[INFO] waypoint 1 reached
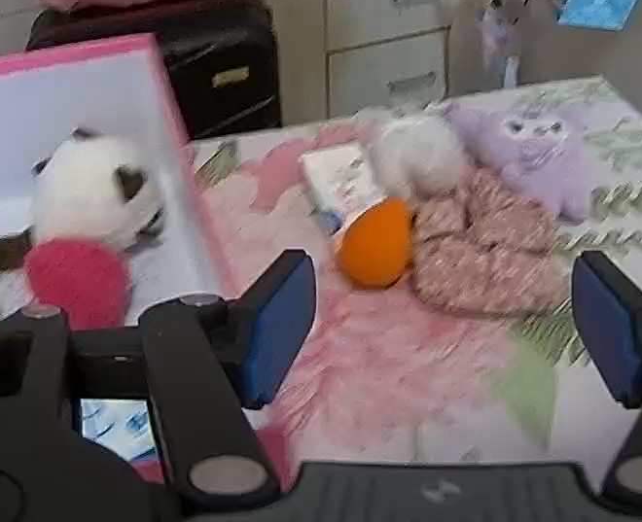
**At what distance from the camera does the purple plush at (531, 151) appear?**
46.2cm

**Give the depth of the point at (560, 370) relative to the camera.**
38.2cm

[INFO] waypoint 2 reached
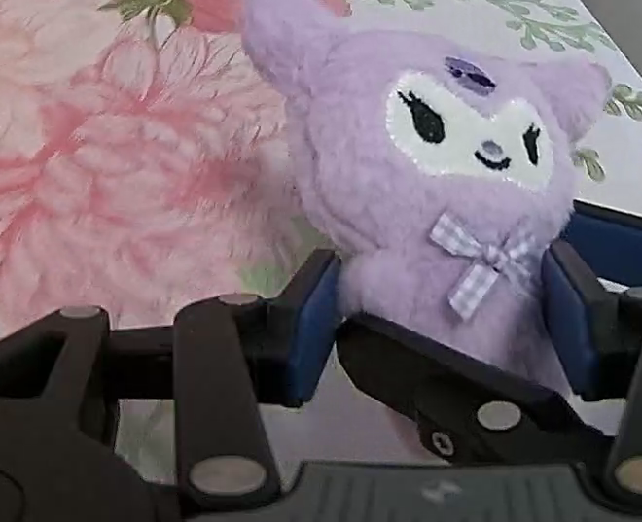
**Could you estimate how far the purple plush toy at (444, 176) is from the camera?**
15.3cm

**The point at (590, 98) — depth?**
19.3cm

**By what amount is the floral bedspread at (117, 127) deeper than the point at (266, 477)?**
21.6cm

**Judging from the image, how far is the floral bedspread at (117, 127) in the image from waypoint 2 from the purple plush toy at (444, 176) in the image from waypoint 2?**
17.4cm

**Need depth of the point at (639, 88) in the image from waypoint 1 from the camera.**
95.2cm

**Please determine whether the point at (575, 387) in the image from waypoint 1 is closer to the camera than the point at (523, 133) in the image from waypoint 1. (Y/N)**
Y

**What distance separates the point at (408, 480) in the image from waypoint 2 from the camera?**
6.6cm

